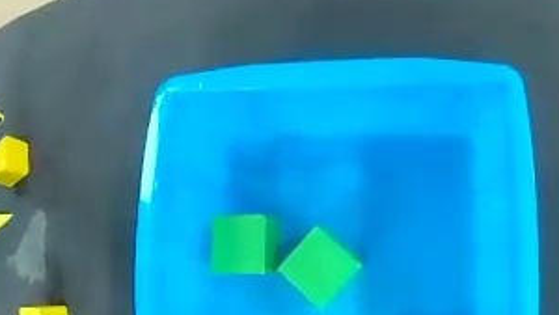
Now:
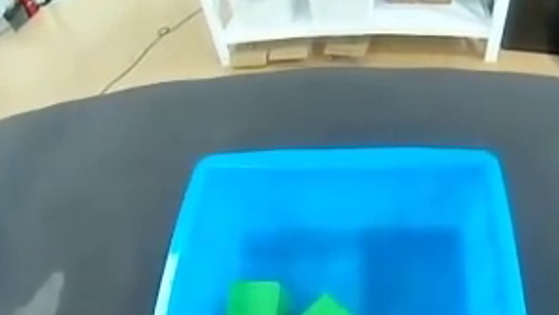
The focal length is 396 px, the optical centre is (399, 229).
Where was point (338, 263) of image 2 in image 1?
[331, 182]
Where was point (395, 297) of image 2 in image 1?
[395, 220]
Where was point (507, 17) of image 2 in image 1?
out of view
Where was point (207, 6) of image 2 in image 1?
out of view
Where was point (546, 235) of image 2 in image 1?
out of view
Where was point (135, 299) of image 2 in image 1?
[119, 233]
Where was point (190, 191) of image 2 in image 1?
[154, 132]
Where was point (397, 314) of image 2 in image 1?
[397, 239]
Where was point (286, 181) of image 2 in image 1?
[264, 105]
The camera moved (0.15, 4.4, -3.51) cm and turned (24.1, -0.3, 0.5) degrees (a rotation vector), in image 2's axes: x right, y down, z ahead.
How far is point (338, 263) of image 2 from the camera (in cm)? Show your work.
Match in image 1: (331, 182)
Lens distortion: small
With the camera's turn undone = (331, 182) rotated by (-24.1, 0.3, -0.5) degrees = (331, 353)
Shift in y = 353 - 263 = 90 px
Pixels from centre = 353 - 229 = 124 px
Depth = (focal length · move down - pixels from centre · move ahead) / shift = (396 · 4.4 - 124 · (-3.51)) / 90 = (1742.4 - (-435.24)) / 90 = 2177.64 / 90 = 24.2 cm
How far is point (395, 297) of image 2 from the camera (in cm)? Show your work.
Match in image 1: (395, 220)
Lens distortion: small
With the camera's turn undone = (395, 220) rotated by (-24.1, 0.3, -0.5) degrees = (398, 395)
Shift in y = 395 - 297 = 98 px
Pixels from centre = 395 - 229 = 166 px
Depth = (focal length · move down - pixels from centre · move ahead) / shift = (396 · 4.4 - 166 · (-3.51)) / 98 = (1742.4 - (-582.66)) / 98 = 2325.06 / 98 = 23.7 cm
